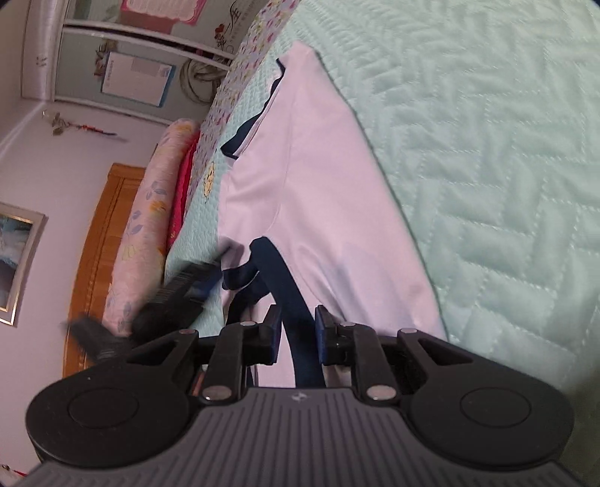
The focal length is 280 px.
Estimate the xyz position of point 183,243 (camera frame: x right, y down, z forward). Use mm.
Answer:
(-359, -6, 798)

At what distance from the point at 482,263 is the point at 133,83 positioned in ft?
8.55

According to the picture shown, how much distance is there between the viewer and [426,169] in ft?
0.39

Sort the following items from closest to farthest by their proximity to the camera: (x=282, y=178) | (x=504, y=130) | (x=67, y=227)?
(x=504, y=130) → (x=282, y=178) → (x=67, y=227)

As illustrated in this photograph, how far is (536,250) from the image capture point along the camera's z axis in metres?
0.07

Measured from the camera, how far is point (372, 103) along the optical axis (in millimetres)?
161

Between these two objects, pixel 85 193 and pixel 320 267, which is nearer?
pixel 320 267

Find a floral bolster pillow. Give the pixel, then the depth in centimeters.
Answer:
[150,210], 107.0 centimeters

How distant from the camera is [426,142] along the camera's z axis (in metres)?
0.12

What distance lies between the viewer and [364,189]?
0.15 metres

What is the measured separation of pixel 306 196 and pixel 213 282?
0.408 ft

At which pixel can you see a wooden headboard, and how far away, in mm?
(97,254), 1227 mm

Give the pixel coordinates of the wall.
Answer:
(53, 275)

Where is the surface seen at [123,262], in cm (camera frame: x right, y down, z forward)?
(-71.0, 6.8, 95.0)

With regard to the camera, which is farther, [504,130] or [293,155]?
[293,155]

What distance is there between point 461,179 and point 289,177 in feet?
0.49

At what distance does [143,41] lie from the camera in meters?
1.45

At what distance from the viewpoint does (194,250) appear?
62.0 cm

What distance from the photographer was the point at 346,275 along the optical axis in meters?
0.14

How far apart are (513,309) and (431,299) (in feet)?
0.12
